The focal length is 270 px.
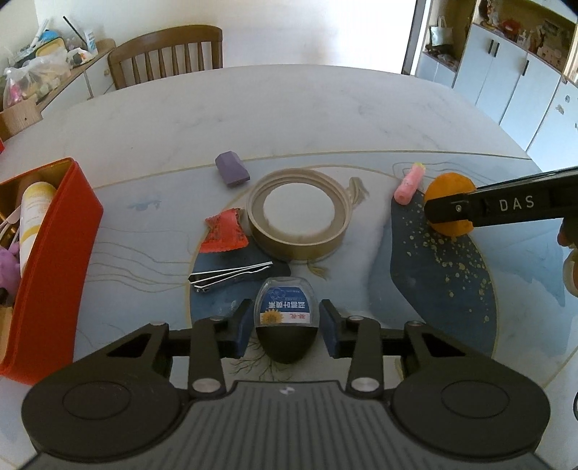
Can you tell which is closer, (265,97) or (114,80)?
(265,97)

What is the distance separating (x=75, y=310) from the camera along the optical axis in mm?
154

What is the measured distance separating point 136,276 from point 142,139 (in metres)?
0.19

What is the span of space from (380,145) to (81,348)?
1.137 ft

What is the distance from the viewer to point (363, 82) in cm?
39.9

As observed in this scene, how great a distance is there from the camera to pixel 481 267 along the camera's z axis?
7.57 inches

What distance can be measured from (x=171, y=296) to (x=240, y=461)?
0.505 ft

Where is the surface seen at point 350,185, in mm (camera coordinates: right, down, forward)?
(59, -52, 242)

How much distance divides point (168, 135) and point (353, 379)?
0.32 metres

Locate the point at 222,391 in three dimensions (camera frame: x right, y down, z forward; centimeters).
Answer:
(-1.5, 3.6, 5.6)

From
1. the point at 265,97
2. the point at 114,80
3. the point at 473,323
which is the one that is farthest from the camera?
the point at 114,80

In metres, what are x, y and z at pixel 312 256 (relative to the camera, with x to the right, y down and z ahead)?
(0.018, 0.011, 0.188)

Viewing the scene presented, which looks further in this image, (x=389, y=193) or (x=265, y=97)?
(x=265, y=97)

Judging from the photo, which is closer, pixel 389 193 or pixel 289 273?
pixel 289 273

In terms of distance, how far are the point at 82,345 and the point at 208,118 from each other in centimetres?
28.8

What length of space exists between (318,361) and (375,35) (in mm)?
1287

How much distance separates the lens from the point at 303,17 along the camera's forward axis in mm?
805

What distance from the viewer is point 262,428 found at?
4.4 centimetres

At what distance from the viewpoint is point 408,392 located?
52mm

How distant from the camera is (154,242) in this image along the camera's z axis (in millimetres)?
198

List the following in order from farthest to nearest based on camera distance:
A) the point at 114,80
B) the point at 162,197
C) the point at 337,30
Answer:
1. the point at 337,30
2. the point at 114,80
3. the point at 162,197

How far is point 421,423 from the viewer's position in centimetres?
4.2

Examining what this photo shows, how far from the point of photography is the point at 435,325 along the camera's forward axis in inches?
6.48
